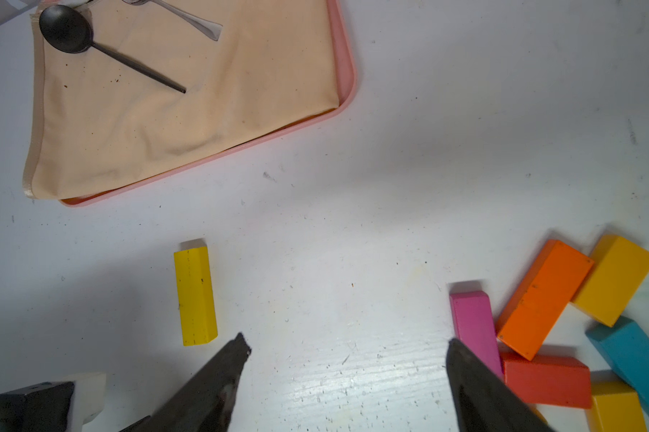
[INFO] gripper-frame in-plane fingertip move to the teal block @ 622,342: 8 in right; 3 in down
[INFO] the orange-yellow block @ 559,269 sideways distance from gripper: 7 in right
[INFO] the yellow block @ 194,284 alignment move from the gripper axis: 6 in left; 3 in down
